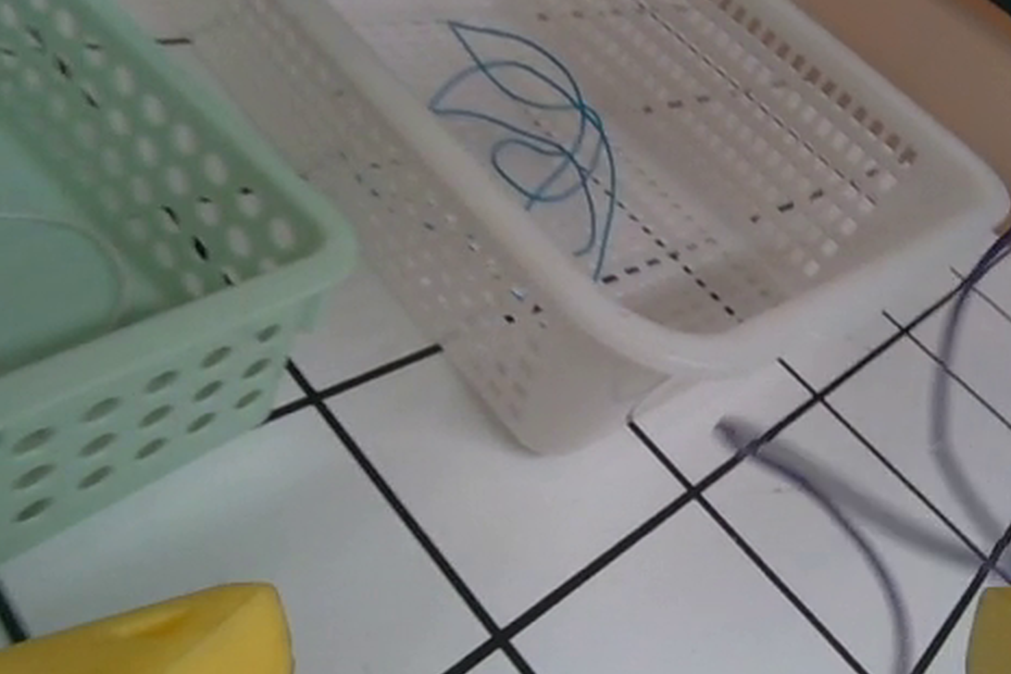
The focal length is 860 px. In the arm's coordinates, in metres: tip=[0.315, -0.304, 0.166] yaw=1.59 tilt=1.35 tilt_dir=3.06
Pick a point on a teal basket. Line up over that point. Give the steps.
Teal basket: at (64, 118)
Where the gripper would land: below the image
Gap right in the image ≈ -0.151 m
Gap up in the image ≈ 0.206 m
Image right, in the arm's axes = (cos(yaw), sin(yaw)) = (cos(1.59), sin(1.59)) = (-0.019, 1.000)
Image up, in the arm's axes = (-sin(yaw), cos(yaw)) = (-1.000, -0.019)
Move = gap right · image right + gap up · image up = -0.151 · (-0.019, 1.000) + 0.206 · (-1.000, -0.019) = (-0.203, -0.155) m
New position = tip + move = (0.315, -0.304) + (-0.203, -0.155) = (0.112, -0.459) m
Distance to move = √((-0.203)² + (-0.155)²) = 0.255 m
Lined up before the move (within 0.02 m)? 0.255 ≥ 0.02, so no
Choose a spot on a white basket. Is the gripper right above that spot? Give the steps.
White basket: at (788, 190)
Where the gripper would land: below the image
Gap right in the image ≈ 0.137 m
Gap up in the image ≈ 0.327 m
Image right, in the arm's axes = (cos(yaw), sin(yaw)) = (cos(1.59), sin(1.59)) = (-0.019, 1.000)
Image up, in the arm's axes = (-sin(yaw), cos(yaw)) = (-1.000, -0.019)
Move = gap right · image right + gap up · image up = 0.137 · (-0.019, 1.000) + 0.327 · (-1.000, -0.019) = (-0.330, 0.131) m
New position = tip + move = (0.315, -0.304) + (-0.330, 0.131) = (-0.015, -0.173) m
Distance to move = √((-0.330)² + 0.131²) = 0.355 m
Lined up (within 0.02 m)? 0.355 ≥ 0.02, so no
